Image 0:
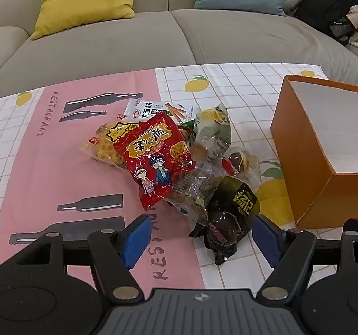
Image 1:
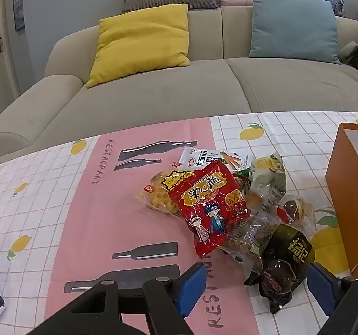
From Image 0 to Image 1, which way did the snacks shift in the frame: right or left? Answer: right
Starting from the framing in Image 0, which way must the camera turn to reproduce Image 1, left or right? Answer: left
